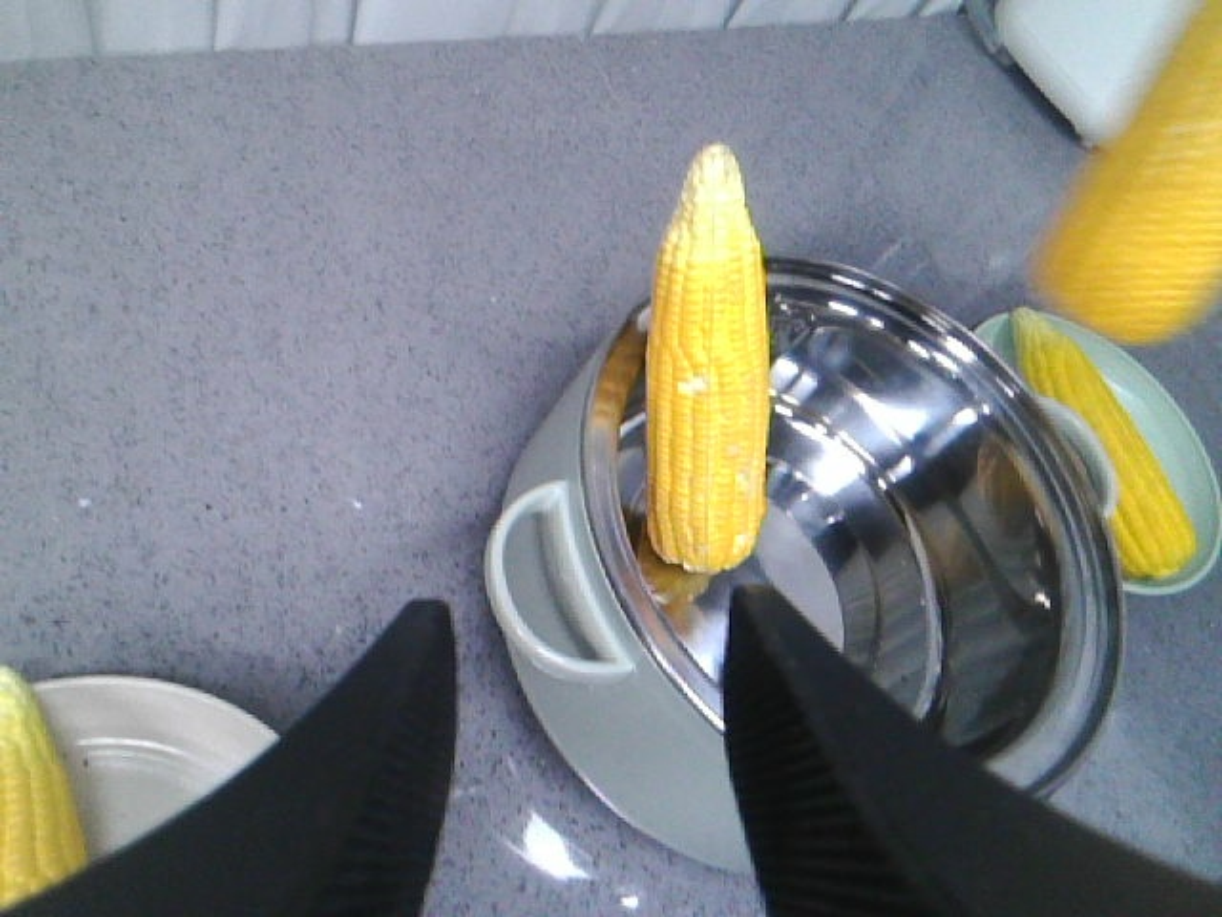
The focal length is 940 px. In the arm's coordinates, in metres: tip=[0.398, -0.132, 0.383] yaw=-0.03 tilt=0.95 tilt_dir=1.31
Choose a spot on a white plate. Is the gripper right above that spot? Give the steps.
White plate: pixel (149, 746)
Going straight down, the gripper lands at: (323, 878)
Gap right in the picture ≈ -0.070 m
Gap up in the picture ≈ 0.042 m
Picture right, in the arm's axes = (cos(yaw), sin(yaw)) = (cos(-0.03), sin(-0.03)) = (1.000, -0.030)
Picture up, in the arm's axes = (-sin(yaw), cos(yaw)) = (0.030, 1.000)
Move = gap right × picture right + gap up × picture up = -0.070 × (1.000, -0.030) + 0.042 × (0.030, 1.000) = (-0.069, 0.044) m
Target = tip + move = (0.398, -0.132) + (-0.069, 0.044) = (0.329, -0.088) m
Distance to move = √((-0.069)² + 0.044²) = 0.082 m
Lined up (within 0.02 m)? 0.082 ≥ 0.02, so no
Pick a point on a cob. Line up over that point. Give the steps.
Cob: pixel (707, 352)
Going straight down, the gripper lands at: (323, 878)
Gap right in the picture ≈ 0.095 m
Gap up in the picture ≈ 0.162 m
Picture right, in the arm's axes = (cos(yaw), sin(yaw)) = (cos(-0.03), sin(-0.03)) = (1.000, -0.030)
Picture up, in the arm's axes = (-sin(yaw), cos(yaw)) = (0.030, 1.000)
Move = gap right × picture right + gap up × picture up = 0.095 × (1.000, -0.030) + 0.162 × (0.030, 1.000) = (0.100, 0.159) m
Target = tip + move = (0.398, -0.132) + (0.100, 0.159) = (0.498, 0.027) m
Distance to move = √(0.100² + 0.159²) = 0.188 m
Lined up before the move (within 0.02 m)? 0.188 ≥ 0.02, so no
